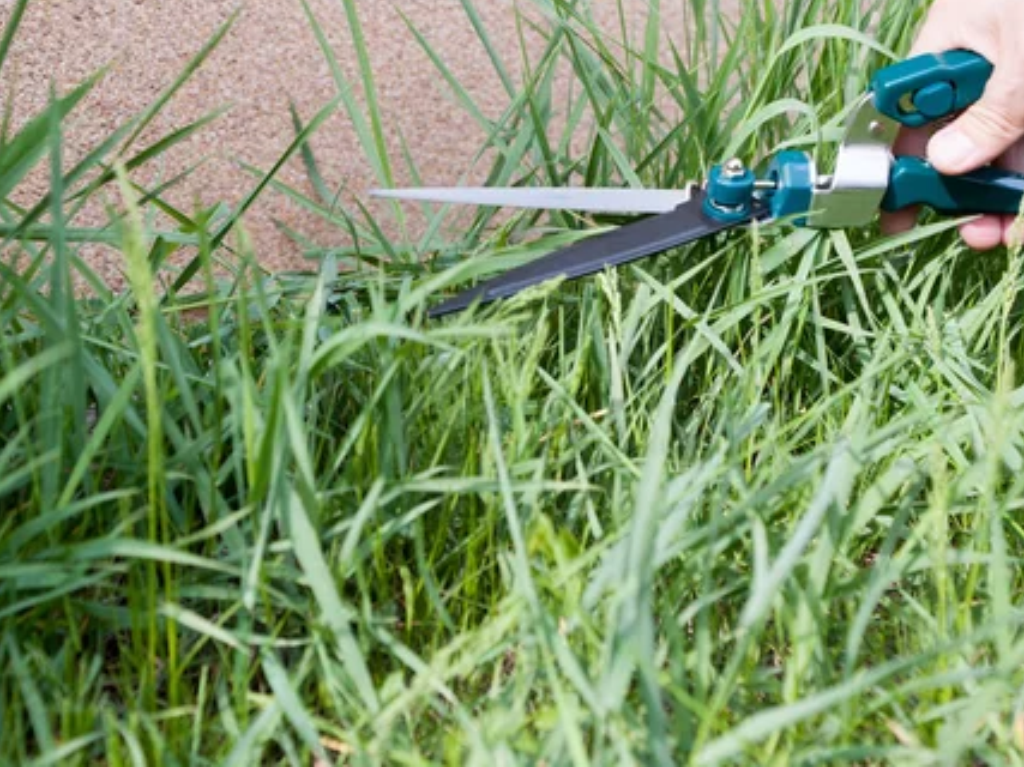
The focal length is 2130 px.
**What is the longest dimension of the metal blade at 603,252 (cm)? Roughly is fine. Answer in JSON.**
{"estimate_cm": 15}

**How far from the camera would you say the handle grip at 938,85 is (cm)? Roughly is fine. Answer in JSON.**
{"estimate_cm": 96}

